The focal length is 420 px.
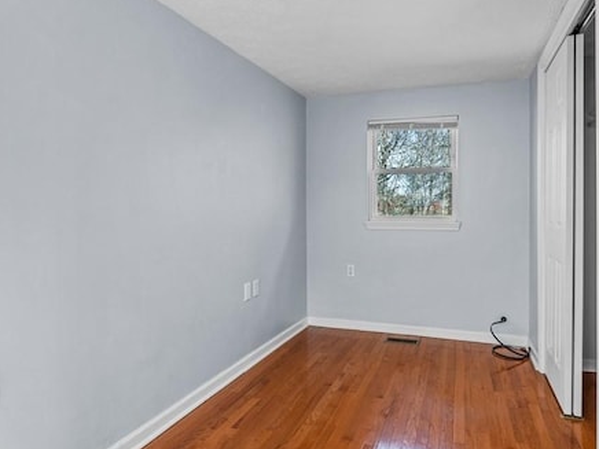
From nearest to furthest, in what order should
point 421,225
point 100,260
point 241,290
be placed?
point 100,260 < point 241,290 < point 421,225

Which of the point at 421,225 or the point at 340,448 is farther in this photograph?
the point at 421,225

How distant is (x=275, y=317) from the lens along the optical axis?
11.6ft

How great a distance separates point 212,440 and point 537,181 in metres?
2.67

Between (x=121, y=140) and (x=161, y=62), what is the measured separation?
1.72 ft

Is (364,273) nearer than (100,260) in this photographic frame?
No

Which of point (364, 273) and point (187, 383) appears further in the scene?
point (364, 273)

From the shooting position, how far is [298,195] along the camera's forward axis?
3.97 metres

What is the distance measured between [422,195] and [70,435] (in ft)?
10.00

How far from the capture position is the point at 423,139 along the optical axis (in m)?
3.73

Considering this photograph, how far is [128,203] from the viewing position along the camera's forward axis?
2103 millimetres

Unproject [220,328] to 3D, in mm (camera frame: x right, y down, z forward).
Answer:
(-506, 682, 2815)

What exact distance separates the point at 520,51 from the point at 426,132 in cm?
110

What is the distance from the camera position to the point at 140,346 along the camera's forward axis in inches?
86.2

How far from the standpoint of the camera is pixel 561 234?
2.36 metres

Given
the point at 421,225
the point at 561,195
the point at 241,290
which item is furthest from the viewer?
the point at 421,225

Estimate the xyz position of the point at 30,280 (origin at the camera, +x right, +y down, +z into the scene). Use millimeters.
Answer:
(-991, 208, 1664)

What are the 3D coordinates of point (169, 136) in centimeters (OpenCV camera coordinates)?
(-70, -48, 235)

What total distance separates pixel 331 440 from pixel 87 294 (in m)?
1.35

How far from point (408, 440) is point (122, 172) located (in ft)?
6.32

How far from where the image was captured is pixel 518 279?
3.40 meters

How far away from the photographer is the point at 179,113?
2421 mm

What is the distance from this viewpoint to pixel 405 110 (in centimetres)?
372
